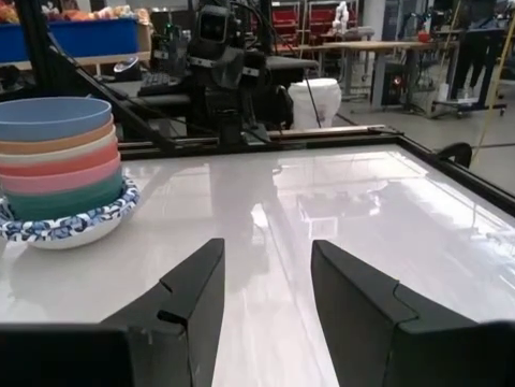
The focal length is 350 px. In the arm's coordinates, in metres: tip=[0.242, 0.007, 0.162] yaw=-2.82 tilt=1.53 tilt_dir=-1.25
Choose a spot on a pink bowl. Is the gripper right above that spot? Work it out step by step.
Pink bowl: pixel (18, 184)
Spot straight below the gripper: below the image
Offset right in the image ≈ -0.259 m
Offset up in the image ≈ 0.272 m
Image right, in the arm's axes = (cos(yaw), sin(yaw)) = (cos(-2.82), sin(-2.82)) = (-0.949, -0.316)
Image up, in the arm's axes = (-sin(yaw), cos(yaw)) = (0.316, -0.949)
Move = offset right × image right + offset up × image up = -0.259 × (-0.949, -0.316) + 0.272 × (0.316, -0.949) = (0.332, -0.176) m
New position = tip + move = (0.242, 0.007) + (0.332, -0.176) = (0.574, -0.169) m
Distance to move = √(0.332² + (-0.176)²) = 0.376 m
Lined up (within 0.02 m)? 0.376 ≥ 0.02, so no
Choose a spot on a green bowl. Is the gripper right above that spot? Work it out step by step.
Green bowl: pixel (40, 208)
Spot straight below the gripper: below the image
Offset right in the image ≈ -0.245 m
Offset up in the image ≈ 0.274 m
Image right, in the arm's axes = (cos(yaw), sin(yaw)) = (cos(-2.82), sin(-2.82)) = (-0.949, -0.316)
Image up, in the arm's axes = (-sin(yaw), cos(yaw)) = (0.316, -0.949)
Move = offset right × image right + offset up × image up = -0.245 × (-0.949, -0.316) + 0.274 × (0.316, -0.949) = (0.319, -0.183) m
New position = tip + move = (0.242, 0.007) + (0.319, -0.183) = (0.561, -0.176) m
Distance to move = √(0.319² + (-0.183)²) = 0.368 m
Lined up (within 0.02 m)? 0.368 ≥ 0.02, so no
